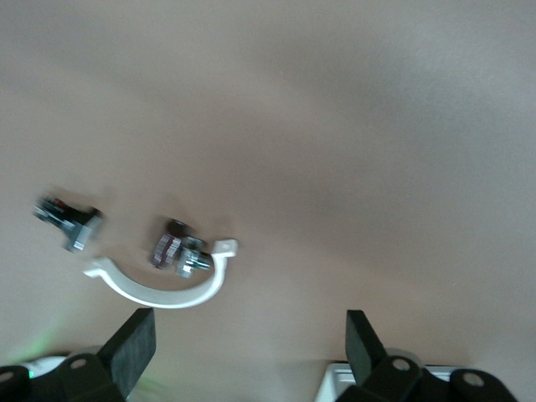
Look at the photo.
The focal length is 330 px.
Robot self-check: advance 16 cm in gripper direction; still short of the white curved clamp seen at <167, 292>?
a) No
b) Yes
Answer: b)
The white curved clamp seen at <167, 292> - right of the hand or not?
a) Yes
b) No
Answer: b)
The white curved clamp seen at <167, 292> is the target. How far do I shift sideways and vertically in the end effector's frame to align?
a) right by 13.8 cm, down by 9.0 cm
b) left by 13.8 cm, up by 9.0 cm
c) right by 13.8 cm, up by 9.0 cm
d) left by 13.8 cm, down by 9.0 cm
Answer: d)
